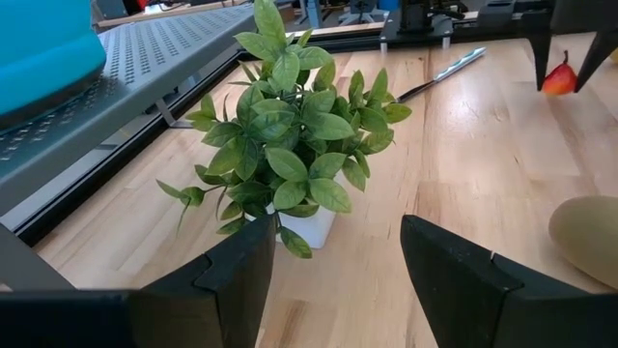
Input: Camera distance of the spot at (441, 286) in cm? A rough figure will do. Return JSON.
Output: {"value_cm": 8}
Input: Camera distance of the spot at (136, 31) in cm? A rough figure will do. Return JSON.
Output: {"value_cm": 35}
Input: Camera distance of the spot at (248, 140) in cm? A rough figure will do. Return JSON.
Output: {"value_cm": 17}
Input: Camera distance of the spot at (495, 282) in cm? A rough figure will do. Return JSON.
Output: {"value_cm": 6}
